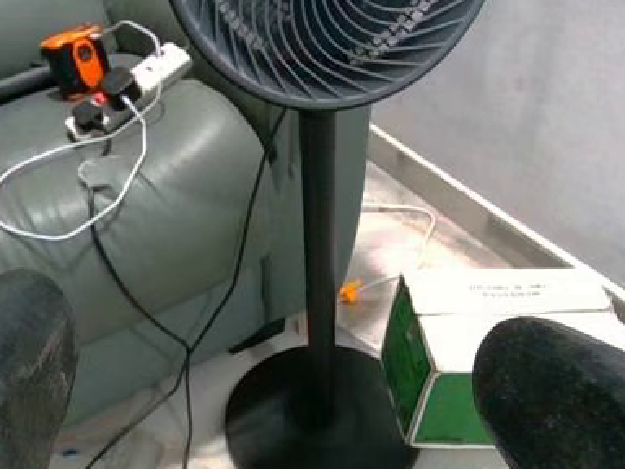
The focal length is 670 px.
Input: does the camera sit more than 1.6 m from point column 69, row 220
Output: no
Input: Estimate, in the real 3D scene, the distance from point column 266, row 274 to point column 106, row 432. Tell me briefly.
Output: About 0.351 m apart.
Input: Identify the one closer to the camera: point column 103, row 259 or point column 454, row 388. Tell me briefly.
Output: point column 103, row 259
Input: which one closer to camera, point column 266, row 274 or point column 201, row 28? Answer in a sentence.
Output: Point column 201, row 28 sits closer.
Input: Tell me how far into the scene point column 106, row 432 sits, measured from the camera. Tell me briefly.
Output: About 0.985 m.
Input: What's the distance from my viewpoint to point column 394, row 25? Tell me briefly.
Output: Somewhere near 0.549 m.
Input: how far is it point column 69, row 220 to point column 454, row 388
Answer in a sentence.
Output: I'd say 0.526 m.
